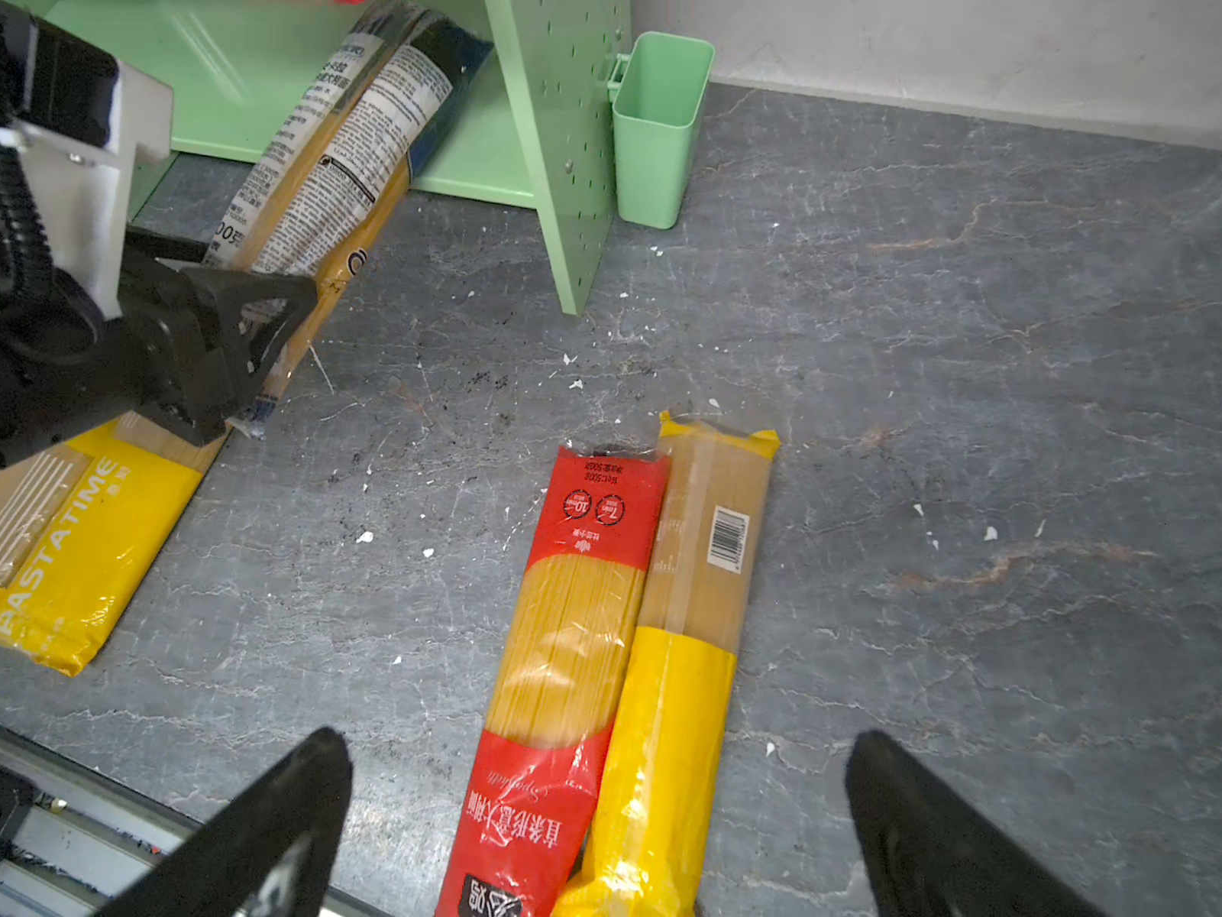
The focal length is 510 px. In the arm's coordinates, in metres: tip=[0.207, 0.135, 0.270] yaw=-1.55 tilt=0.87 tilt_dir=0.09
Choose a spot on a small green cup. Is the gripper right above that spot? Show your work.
Small green cup: pixel (659, 128)
Spot straight below the gripper: (636, 713)
Offset right in the image ≈ 0.023 m
Offset up in the image ≈ 0.363 m
Image right, in the arm's axes = (cos(yaw), sin(yaw)) = (cos(-1.55), sin(-1.55)) = (0.021, -1.000)
Image up, in the arm's axes = (-sin(yaw), cos(yaw)) = (1.000, 0.021)
Move = offset right × image right + offset up × image up = 0.023 × (0.021, -1.000) + 0.363 × (1.000, 0.021) = (0.363, -0.015) m
Goal = tip + move = (0.207, 0.135) + (0.363, -0.015) = (0.570, 0.120) m
Length of the move = √(0.363² + (-0.015)²) = 0.363 m
Lined up (within 0.02 m)? 0.363 ≥ 0.02, so no
